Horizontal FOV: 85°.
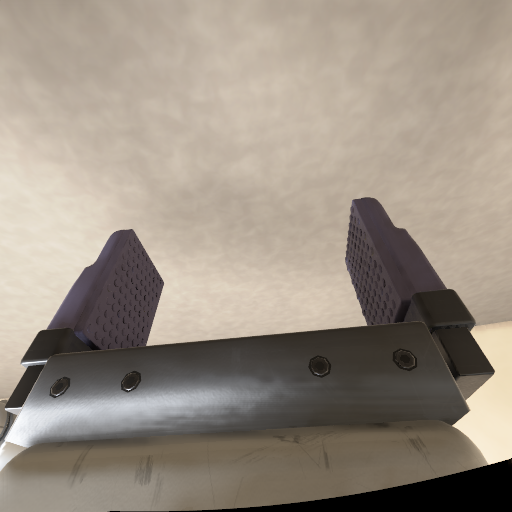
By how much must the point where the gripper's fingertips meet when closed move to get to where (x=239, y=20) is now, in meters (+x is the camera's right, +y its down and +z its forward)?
(-0.024, -0.404, 0.347)

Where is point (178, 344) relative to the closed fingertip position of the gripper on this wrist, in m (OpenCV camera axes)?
(-0.015, 0.027, -0.062)

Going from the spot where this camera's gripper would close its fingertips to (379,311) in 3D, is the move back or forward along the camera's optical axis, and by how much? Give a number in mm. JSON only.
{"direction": "back", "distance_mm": 37}

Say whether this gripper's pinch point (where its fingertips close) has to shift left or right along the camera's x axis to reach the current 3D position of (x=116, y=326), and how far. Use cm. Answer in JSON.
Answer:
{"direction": "left", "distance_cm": 4.7}

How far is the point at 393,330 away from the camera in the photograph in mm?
63

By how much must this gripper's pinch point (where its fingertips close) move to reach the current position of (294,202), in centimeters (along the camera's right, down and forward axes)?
(11.7, -15.1, 67.0)

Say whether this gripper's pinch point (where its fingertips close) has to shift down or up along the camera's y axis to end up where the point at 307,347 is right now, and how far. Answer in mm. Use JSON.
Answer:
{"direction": "down", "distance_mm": 26}

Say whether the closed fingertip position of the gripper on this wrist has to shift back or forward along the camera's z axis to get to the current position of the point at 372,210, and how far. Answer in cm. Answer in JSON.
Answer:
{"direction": "back", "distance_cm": 2.6}

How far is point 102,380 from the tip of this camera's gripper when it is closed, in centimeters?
8.1

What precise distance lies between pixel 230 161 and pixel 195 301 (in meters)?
0.664

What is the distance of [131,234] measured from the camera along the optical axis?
12.1 centimetres

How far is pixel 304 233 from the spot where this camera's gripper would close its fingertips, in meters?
0.794

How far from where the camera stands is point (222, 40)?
49.7 cm

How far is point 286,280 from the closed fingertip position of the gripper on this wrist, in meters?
0.986

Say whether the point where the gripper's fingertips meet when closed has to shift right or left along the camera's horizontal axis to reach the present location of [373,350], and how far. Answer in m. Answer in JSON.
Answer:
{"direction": "right", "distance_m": 0.031}

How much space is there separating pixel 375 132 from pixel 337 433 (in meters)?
0.744

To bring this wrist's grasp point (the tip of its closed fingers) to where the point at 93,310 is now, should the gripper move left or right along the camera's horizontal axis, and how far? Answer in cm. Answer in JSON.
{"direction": "left", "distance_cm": 4.9}

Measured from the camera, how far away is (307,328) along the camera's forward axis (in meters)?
1.472

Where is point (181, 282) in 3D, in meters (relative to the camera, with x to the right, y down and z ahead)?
(-0.282, 0.100, 1.042)

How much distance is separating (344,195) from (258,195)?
25.2 cm
